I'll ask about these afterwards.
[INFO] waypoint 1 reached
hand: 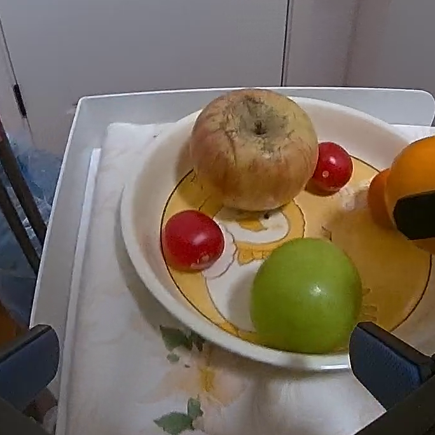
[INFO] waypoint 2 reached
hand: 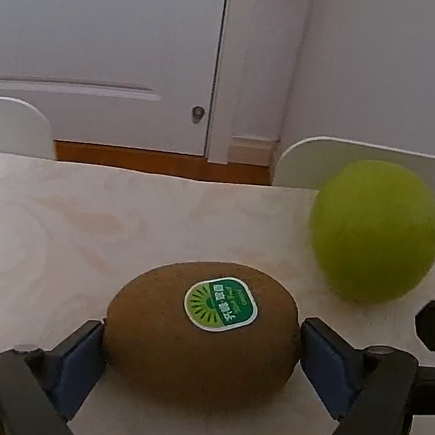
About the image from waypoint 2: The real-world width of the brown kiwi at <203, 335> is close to 6.0 cm.
